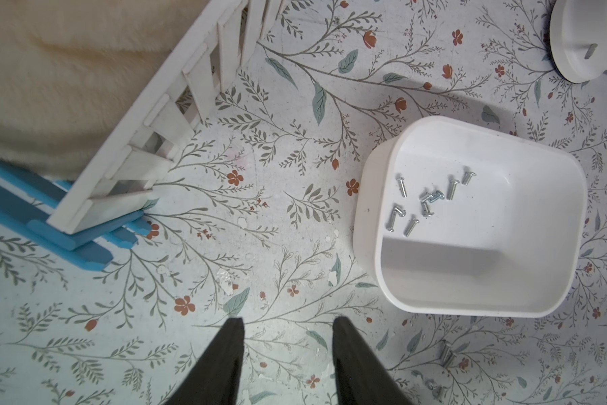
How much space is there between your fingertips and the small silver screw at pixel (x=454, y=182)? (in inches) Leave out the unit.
10.7
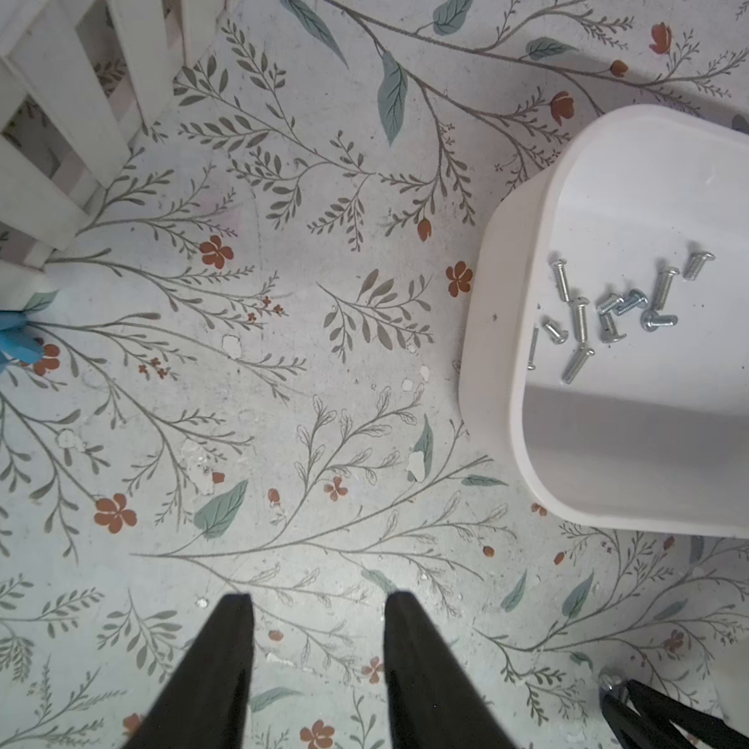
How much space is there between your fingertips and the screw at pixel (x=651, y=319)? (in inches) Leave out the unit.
10.0
